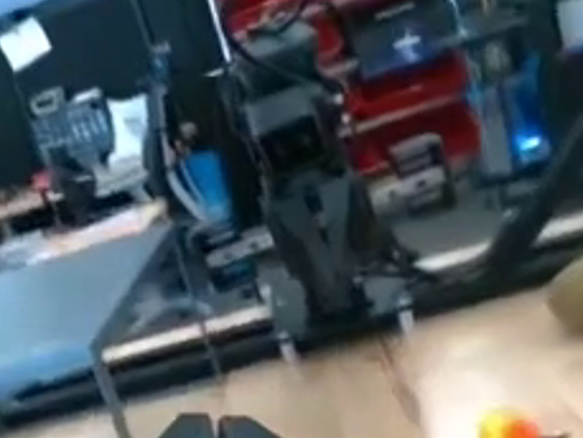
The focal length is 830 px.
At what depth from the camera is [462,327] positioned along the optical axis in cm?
72.2

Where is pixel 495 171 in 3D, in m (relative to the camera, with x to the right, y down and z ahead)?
(0.909, -0.202, 4.079)

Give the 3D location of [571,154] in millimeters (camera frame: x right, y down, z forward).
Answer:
(227, -51, 749)

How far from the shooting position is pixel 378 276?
0.807 meters

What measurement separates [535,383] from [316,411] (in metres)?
0.154

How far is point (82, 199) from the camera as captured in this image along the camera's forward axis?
11.550 ft

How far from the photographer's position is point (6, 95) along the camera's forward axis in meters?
4.391

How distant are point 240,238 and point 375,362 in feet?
0.568

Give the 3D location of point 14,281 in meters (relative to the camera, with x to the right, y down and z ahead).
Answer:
(-0.230, 0.050, 0.658)

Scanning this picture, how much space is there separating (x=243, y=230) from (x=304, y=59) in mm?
131

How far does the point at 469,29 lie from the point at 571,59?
1.499 ft

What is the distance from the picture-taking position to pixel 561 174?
0.751 metres

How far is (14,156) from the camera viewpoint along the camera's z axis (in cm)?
440.9

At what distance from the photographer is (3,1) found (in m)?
4.346

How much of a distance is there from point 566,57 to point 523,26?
9.12 inches

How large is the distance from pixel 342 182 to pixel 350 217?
0.027 meters

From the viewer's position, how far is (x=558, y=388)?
57.0 cm

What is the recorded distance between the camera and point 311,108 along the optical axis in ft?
1.935
